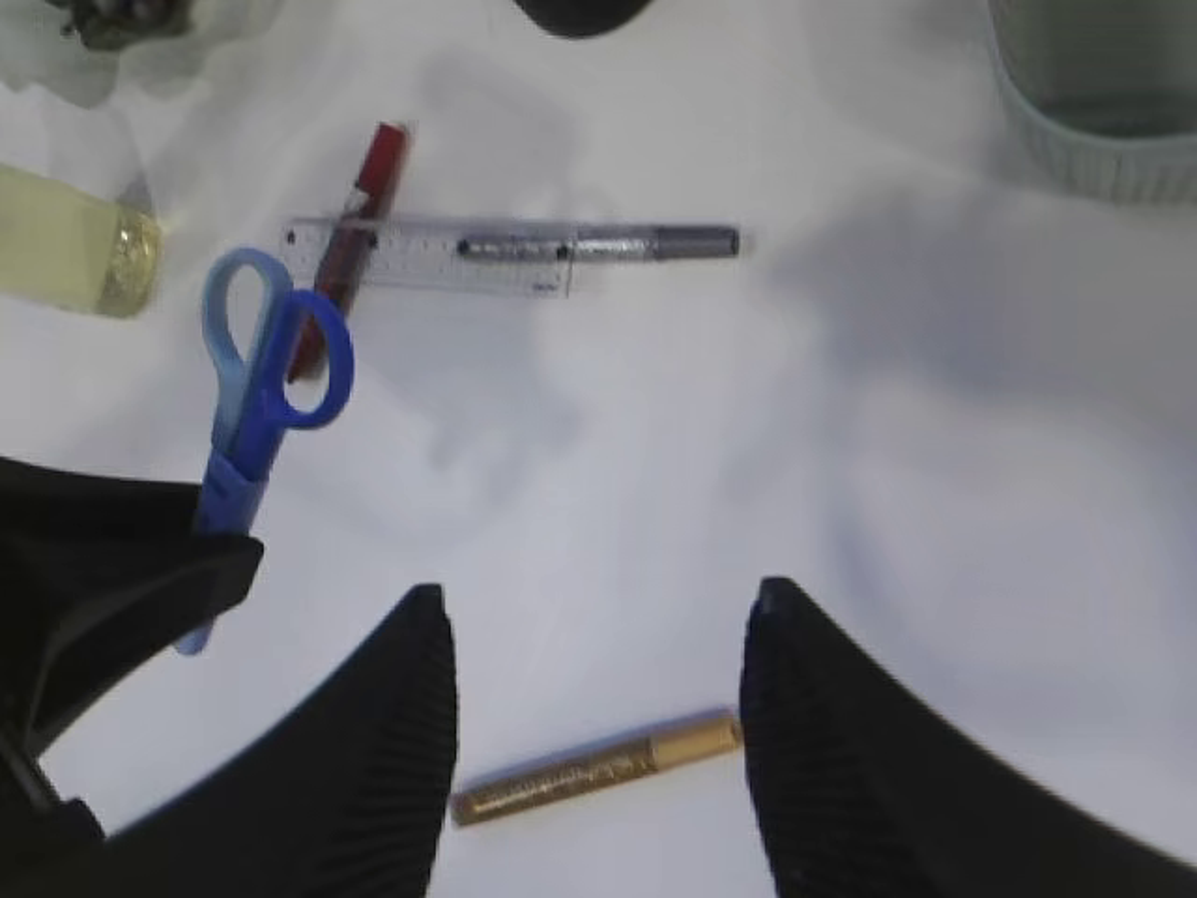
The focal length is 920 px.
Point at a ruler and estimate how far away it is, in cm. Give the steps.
Location: (418, 251)
Edge pixels: (424, 288), (428, 219)
Span in pixels = √((428 - 424)² + (288 - 219)²) = 69 px
True span ≈ 3.2 cm
Depth = focal length · true span / span in pixels = 920 · 3.2 / 69 = 42.7 cm
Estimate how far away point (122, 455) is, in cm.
50.9
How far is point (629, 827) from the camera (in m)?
0.360
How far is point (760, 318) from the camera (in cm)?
35.7
